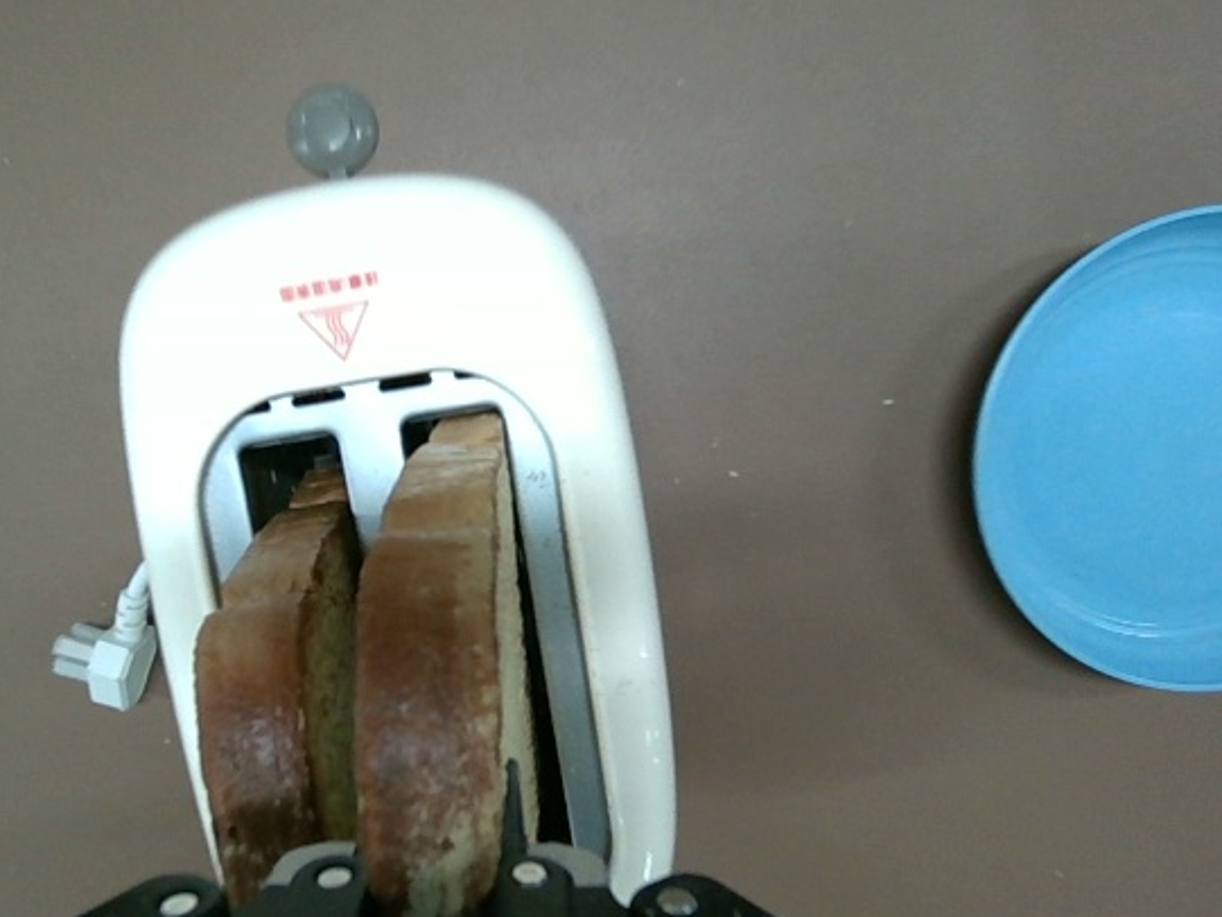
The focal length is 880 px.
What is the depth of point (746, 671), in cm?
38.7
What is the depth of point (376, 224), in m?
0.208
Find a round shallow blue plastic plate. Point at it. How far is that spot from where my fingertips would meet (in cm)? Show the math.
Where the fingertips would meet: at (451, 807), depth ≈ 16.4 cm
Round shallow blue plastic plate: at (1098, 432), depth ≈ 36.8 cm
Forward = object depth − fingertip depth = 36.8 − 16.4 = 20.4 cm
Right of the fingertips ≈ 26.2 cm
Down from the fingertips ≈ -8.1 cm
Total distance = √(forward² + right² + down²) = √(20.4² + 26.2² + (-8.1)²) = 34.2 cm
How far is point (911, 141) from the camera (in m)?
0.361
